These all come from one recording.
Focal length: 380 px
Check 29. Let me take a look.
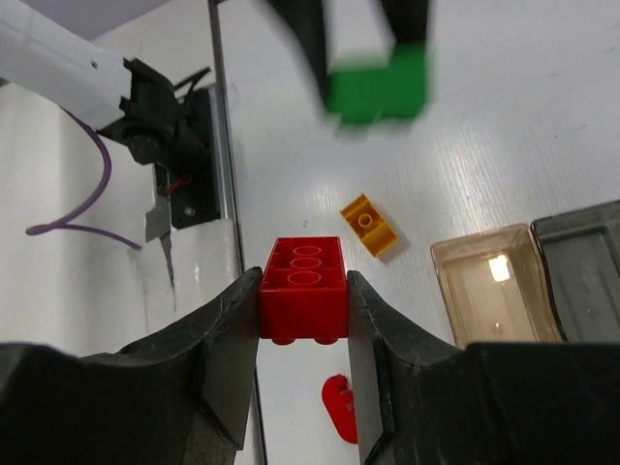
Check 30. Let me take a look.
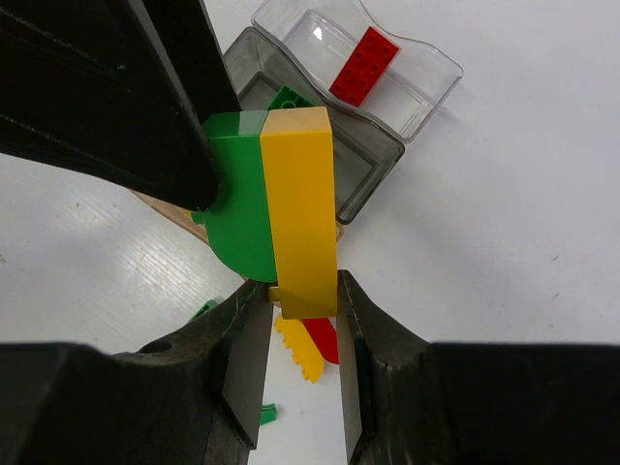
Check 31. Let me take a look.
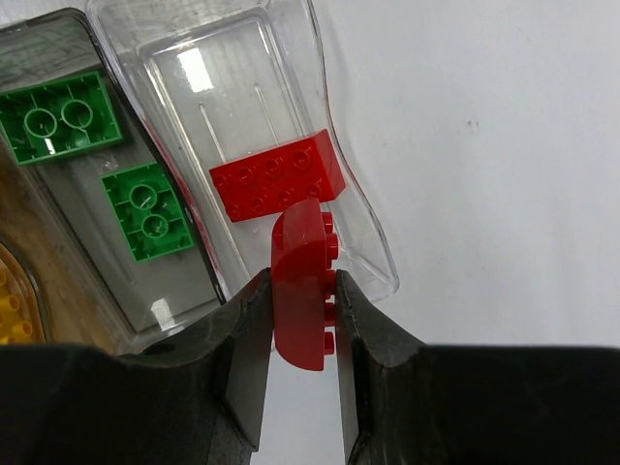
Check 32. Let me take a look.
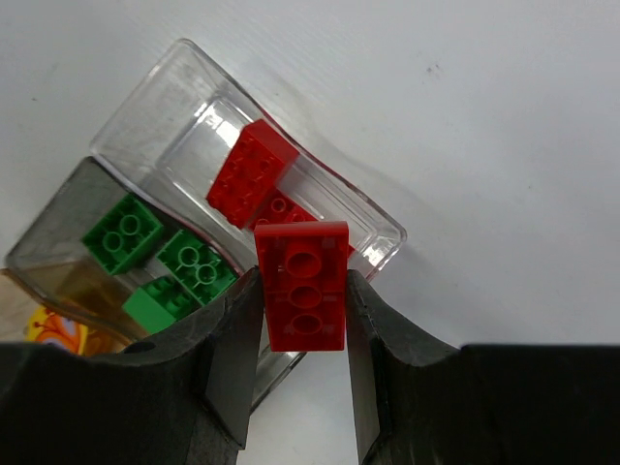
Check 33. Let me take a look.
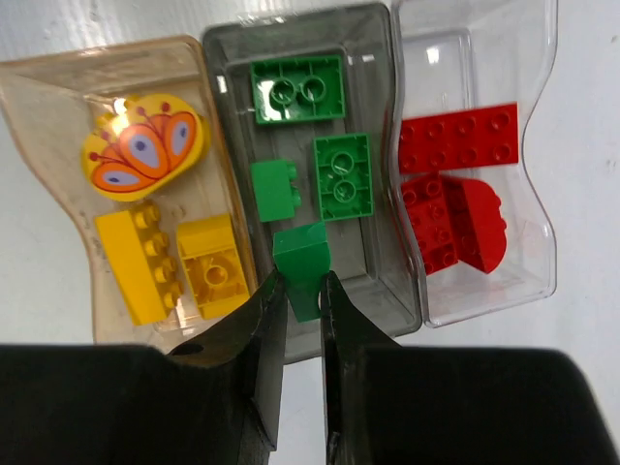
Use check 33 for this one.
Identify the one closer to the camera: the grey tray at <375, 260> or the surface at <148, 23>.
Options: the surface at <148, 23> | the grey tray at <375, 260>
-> the surface at <148, 23>
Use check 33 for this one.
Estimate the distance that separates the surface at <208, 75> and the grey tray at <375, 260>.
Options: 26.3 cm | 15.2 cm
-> 15.2 cm
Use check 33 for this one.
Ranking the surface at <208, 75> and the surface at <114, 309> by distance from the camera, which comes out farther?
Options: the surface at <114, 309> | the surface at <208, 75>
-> the surface at <114, 309>
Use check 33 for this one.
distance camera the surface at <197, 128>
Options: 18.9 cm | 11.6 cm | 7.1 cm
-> 18.9 cm
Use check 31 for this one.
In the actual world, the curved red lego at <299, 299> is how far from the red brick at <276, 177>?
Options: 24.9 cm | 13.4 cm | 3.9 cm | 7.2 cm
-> 7.2 cm
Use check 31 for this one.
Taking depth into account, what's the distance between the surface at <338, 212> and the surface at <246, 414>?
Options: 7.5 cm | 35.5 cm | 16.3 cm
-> 16.3 cm
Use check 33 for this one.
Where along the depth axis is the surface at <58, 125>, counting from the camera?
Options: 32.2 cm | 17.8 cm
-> 17.8 cm
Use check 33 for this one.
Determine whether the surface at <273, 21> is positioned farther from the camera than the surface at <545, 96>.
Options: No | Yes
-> No
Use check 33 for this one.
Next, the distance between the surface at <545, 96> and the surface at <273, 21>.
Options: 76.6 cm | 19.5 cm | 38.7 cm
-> 19.5 cm
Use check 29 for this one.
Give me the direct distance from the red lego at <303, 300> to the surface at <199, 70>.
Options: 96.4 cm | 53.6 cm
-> 53.6 cm
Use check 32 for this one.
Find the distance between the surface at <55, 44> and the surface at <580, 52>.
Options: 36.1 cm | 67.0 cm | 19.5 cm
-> 36.1 cm
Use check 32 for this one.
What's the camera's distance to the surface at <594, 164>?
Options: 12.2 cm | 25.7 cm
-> 25.7 cm
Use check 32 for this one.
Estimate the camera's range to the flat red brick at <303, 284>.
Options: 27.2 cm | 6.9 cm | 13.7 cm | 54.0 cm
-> 13.7 cm
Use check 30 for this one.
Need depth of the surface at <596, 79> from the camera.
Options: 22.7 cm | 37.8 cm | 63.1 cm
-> 37.8 cm
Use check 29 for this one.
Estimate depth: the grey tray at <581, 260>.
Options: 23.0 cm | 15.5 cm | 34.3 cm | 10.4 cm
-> 34.3 cm
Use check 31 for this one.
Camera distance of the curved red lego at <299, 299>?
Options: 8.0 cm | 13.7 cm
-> 13.7 cm
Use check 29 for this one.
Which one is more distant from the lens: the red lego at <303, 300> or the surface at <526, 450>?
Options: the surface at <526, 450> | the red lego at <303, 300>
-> the red lego at <303, 300>
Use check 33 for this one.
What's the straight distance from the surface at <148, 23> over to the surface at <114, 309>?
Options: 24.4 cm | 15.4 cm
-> 15.4 cm
